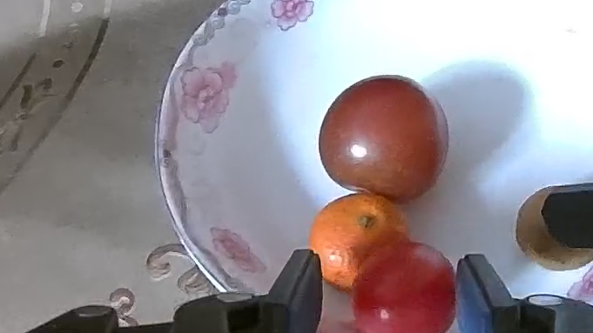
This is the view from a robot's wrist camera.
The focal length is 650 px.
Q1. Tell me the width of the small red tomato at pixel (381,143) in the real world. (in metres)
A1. 0.041m.

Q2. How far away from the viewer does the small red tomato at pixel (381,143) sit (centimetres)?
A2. 20.1cm.

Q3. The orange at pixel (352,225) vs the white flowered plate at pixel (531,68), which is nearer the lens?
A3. The orange.

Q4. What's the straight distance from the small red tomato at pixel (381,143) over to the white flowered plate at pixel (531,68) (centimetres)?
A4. 9.0cm.

